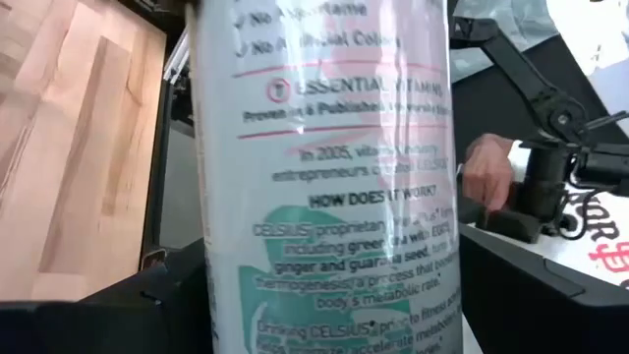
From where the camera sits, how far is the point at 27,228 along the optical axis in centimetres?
30.6

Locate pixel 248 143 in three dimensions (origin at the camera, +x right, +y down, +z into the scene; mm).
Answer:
(-13, -7, 62)

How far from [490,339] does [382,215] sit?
4.9cm

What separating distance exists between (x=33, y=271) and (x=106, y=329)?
353mm

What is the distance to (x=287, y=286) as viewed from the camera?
0.198 feet

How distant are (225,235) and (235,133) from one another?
0.021 meters

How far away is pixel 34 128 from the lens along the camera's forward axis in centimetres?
34.2

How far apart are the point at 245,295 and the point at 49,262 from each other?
354mm

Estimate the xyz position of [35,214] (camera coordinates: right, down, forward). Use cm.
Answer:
(-28.0, 3.5, 31.5)

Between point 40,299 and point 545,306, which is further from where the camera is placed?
point 40,299

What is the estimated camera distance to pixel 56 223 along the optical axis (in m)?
0.326

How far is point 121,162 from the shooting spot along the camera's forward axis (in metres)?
0.408

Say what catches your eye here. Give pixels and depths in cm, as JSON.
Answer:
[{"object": "white can", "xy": [324, 186], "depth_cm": 6.0}]

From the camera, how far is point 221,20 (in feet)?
0.206

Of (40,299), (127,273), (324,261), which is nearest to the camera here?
(324,261)

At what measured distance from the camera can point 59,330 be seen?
37 millimetres

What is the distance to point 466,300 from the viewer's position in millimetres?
88

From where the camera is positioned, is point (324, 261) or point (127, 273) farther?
point (127, 273)
